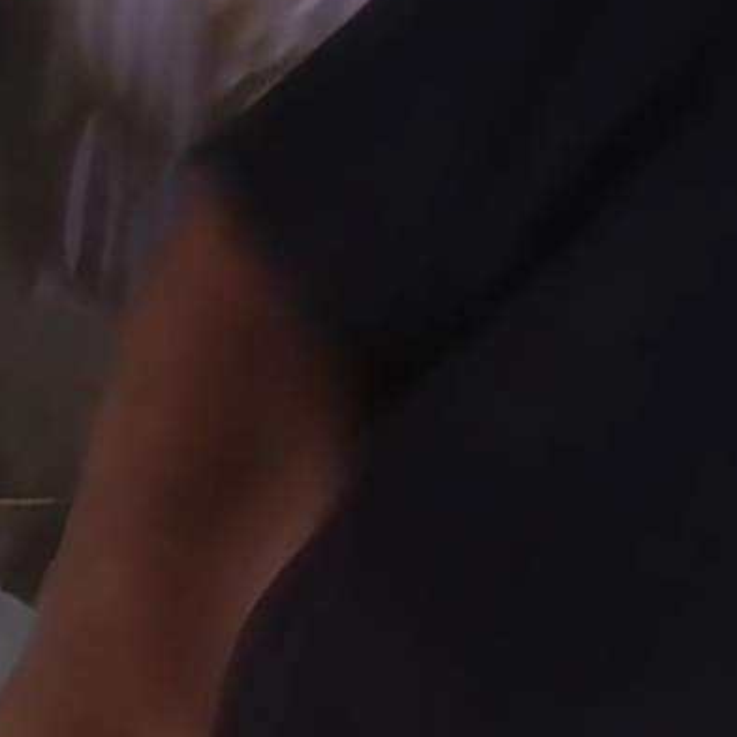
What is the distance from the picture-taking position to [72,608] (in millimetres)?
285

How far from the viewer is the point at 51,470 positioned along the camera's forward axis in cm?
151.6

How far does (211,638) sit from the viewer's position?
292 mm

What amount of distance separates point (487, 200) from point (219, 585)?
10.8cm

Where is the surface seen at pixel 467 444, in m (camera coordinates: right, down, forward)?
(0.021, 0.017, 0.305)

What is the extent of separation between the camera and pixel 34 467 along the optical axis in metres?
1.521

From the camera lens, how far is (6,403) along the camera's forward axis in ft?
5.092

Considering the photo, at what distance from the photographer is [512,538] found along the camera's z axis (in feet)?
1.015

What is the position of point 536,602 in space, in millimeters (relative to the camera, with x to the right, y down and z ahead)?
(37, 52, 314)

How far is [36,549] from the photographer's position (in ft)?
4.872

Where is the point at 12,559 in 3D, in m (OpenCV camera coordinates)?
(-0.406, 0.219, 1.478)

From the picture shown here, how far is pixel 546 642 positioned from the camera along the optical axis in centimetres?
31.8

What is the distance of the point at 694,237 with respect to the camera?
0.260m
